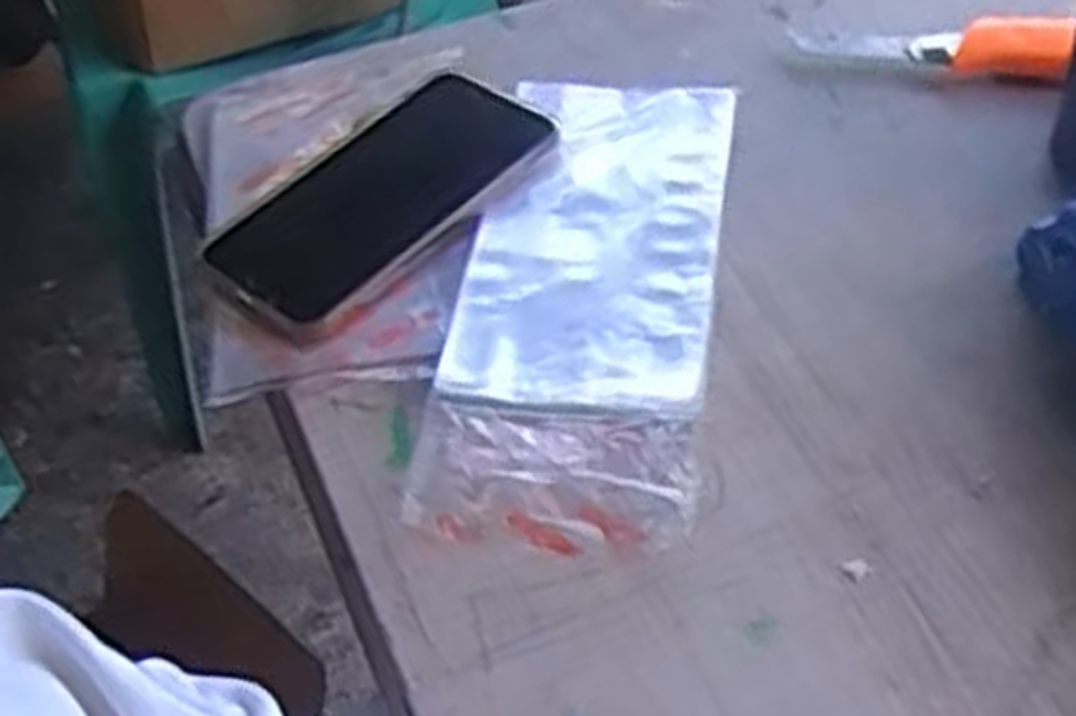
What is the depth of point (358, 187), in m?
0.63
